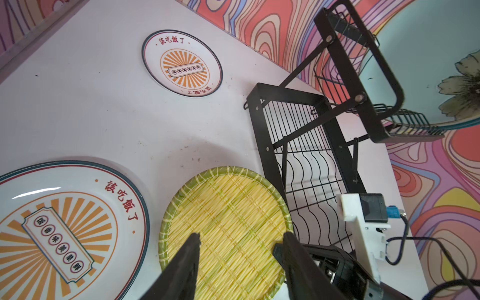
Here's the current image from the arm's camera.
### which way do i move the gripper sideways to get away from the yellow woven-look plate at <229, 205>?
right

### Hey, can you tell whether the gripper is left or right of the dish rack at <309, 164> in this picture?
left

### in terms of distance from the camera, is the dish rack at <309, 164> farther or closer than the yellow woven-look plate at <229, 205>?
farther

